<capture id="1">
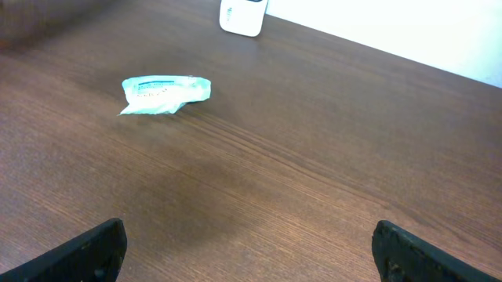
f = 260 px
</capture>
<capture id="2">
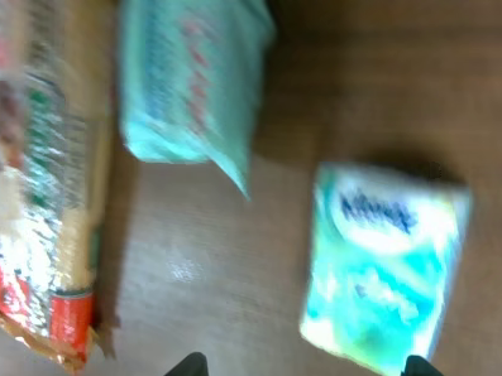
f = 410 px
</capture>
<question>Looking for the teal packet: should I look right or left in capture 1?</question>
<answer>Left.</answer>
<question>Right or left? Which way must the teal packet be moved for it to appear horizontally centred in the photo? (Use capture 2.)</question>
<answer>Left.</answer>
